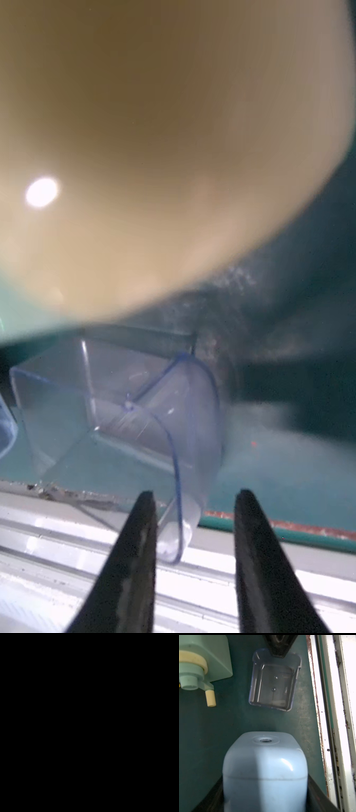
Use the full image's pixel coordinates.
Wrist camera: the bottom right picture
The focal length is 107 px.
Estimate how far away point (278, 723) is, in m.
0.147
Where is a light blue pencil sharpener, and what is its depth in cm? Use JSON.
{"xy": [264, 767], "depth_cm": 6.4}
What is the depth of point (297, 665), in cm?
14.6
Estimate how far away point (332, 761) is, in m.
0.155
